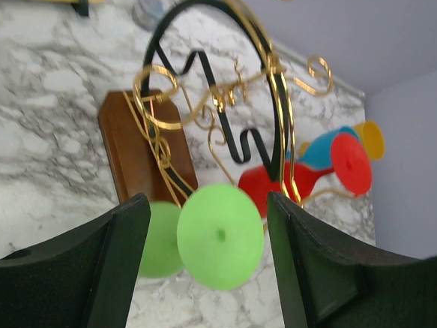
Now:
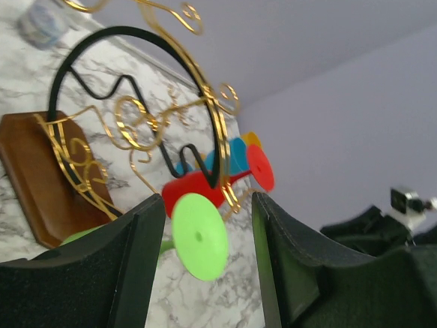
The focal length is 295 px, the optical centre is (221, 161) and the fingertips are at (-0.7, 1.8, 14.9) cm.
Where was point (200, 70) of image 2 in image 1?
[266, 37]
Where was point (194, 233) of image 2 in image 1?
[215, 231]
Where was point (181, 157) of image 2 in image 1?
[243, 142]
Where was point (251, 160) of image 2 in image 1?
[337, 154]
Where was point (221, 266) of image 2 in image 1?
[243, 271]
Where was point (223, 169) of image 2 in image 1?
[284, 159]
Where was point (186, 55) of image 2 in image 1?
[250, 21]
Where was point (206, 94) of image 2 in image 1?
[267, 66]
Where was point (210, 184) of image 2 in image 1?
[270, 176]
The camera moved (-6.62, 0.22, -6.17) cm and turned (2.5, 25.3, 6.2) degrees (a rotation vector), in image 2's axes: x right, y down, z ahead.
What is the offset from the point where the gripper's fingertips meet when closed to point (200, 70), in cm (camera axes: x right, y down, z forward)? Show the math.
Same point in image 1: (266, 37)
Lens distortion: small
Corrected for the turn = (266, 37) rotated by (-2.5, -25.3, -6.2) degrees = (120, 50)
Disparity in x = 120 - 200 = -80 px
Pixels from centre = 120 - 221 = -101 px
Depth = (focal length * move right - pixels from centre * move ahead) / disparity = (295 * (-6.62) - (-101) * (-6.17)) / (-80) = (-1952.9 - 623.17) / (-80) = -2576.07 / (-80) = 32.2 cm
Right of the camera = (x - centre x) * depth / focal length = (200 - 221) * 32.2 / 295 = -2.3 cm
Down from the camera = (y - centre y) * depth / focal length = (70 - 161) * 32.2 / 295 = -9.9 cm
Offset = (right, down, depth) - fingertips = (-2.3, -9.9, 32.2) - (-0.7, 1.8, 14.9) = (-1.6, -11.7, 17.3) cm
Is that point where the fingertips would close? no
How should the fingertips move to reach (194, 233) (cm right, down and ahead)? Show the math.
Same point in image 1: (215, 231)
Lens distortion: small
Corrected for the turn = (215, 231) rotated by (-2.5, -25.3, -6.2) degrees = (83, 262)
Disparity in x = 83 - 194 = -111 px
Pixels from centre = 83 - 221 = -138 px
Depth = (focal length * move right - pixels from centre * move ahead) / disparity = (295 * (-6.62) - (-138) * (-6.17)) / (-111) = (-1952.9 - 851.46) / (-111) = -2804.36 / (-111) = 25.3 cm
Right of the camera = (x - centre x) * depth / focal length = (194 - 221) * 25.3 / 295 = -2.3 cm
Down from the camera = (y - centre y) * depth / focal length = (233 - 161) * 25.3 / 295 = 6.2 cm
Offset = (right, down, depth) - fingertips = (-2.3, 6.2, 25.3) - (-0.7, 1.8, 14.9) = (-1.6, 4.4, 10.4) cm
Is that point where the fingertips would close? no
